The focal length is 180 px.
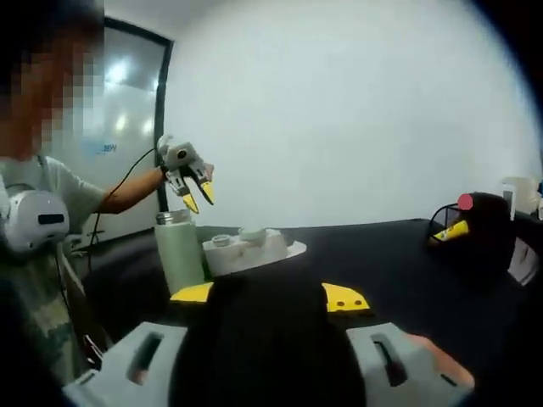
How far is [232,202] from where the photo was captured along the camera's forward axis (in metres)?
0.821

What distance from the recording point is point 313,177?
2.188ft

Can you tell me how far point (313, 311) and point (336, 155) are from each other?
0.555 m

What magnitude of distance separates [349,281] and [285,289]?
117mm

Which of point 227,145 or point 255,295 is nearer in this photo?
point 255,295

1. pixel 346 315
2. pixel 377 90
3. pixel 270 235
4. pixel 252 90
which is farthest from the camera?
pixel 252 90

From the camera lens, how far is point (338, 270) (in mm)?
324

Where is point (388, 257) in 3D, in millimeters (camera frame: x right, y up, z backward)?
(259, -120, -321)

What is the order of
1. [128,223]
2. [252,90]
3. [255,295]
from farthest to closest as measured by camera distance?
[128,223]
[252,90]
[255,295]

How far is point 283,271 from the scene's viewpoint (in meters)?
0.358

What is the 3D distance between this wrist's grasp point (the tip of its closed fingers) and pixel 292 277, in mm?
221

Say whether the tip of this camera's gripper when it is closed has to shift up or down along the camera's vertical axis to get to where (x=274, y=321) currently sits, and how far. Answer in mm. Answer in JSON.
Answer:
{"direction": "down", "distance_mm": 107}

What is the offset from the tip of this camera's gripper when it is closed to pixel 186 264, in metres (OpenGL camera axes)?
(-0.122, -0.026, -0.079)

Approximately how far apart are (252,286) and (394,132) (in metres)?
0.682

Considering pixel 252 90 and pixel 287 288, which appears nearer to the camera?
pixel 287 288

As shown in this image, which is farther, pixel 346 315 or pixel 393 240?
pixel 393 240

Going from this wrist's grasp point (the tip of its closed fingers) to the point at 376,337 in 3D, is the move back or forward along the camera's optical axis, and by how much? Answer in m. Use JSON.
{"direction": "back", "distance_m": 0.081}

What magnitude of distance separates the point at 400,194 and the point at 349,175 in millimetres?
217

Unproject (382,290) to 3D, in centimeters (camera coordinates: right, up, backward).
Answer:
(17.8, -14.0, -22.2)

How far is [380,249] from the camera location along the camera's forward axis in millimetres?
368

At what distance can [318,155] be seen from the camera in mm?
647

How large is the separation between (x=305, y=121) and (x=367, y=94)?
0.289 meters

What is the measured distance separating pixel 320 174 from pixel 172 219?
0.564 meters

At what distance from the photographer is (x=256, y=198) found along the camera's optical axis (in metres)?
0.771

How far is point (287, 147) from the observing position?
68.7 cm

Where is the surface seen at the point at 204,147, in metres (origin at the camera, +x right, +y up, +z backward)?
(-0.342, 0.283, -0.842)

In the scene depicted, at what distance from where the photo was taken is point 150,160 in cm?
92.3
